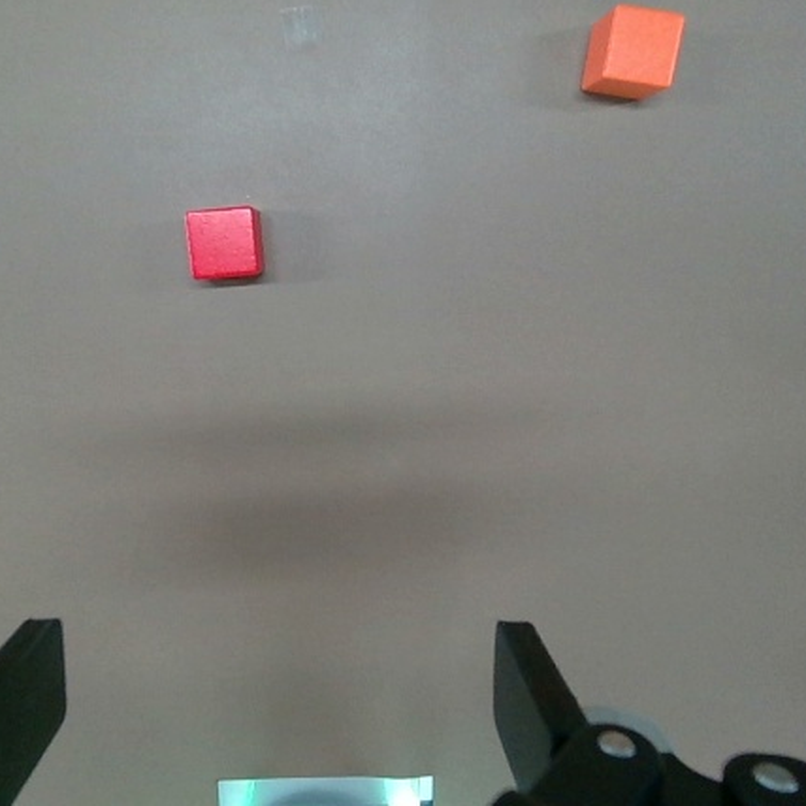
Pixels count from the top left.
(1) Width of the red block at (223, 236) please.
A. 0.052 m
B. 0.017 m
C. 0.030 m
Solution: A
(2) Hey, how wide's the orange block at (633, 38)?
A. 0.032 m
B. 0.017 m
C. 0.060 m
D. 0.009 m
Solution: C
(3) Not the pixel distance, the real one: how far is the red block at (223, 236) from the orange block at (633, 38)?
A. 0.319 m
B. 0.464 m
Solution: A
